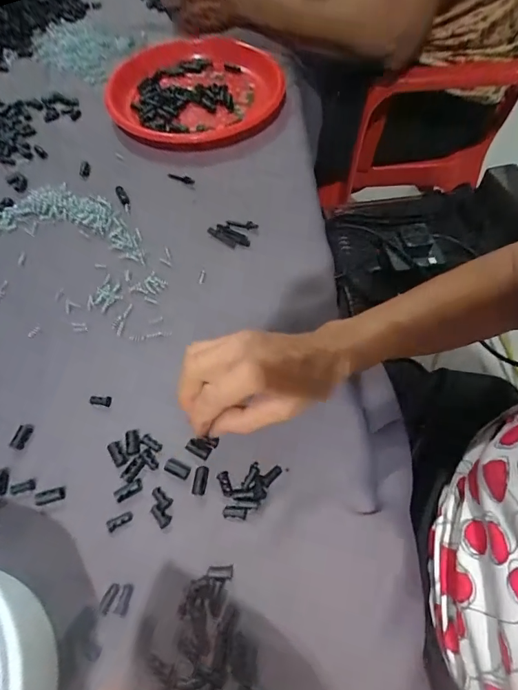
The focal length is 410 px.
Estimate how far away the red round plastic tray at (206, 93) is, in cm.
53.0
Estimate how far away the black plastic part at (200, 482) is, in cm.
30.1
